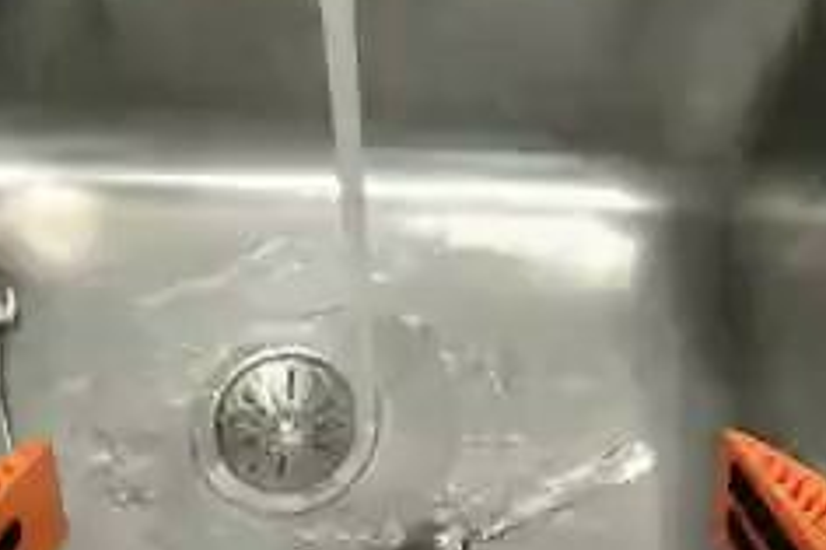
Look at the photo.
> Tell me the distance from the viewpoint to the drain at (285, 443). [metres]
0.506 m
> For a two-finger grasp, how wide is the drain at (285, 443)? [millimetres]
100 mm
